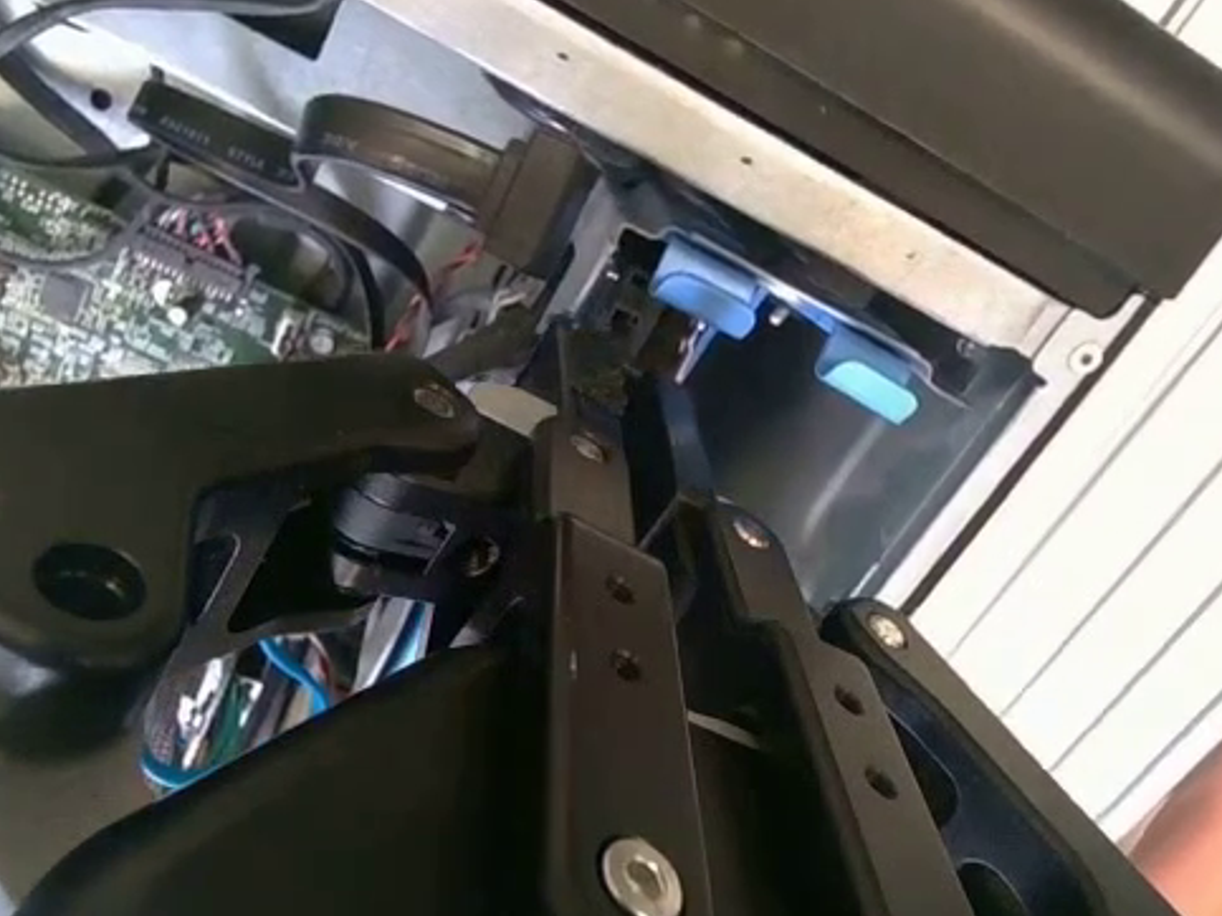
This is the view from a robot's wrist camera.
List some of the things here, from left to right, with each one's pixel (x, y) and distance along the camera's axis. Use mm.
- black cable: [373, 302], 290 mm
- black cable: [428, 158], 110 mm
- blue plastic clip: [686, 279], 150 mm
- blue plastic clip: [851, 363], 156 mm

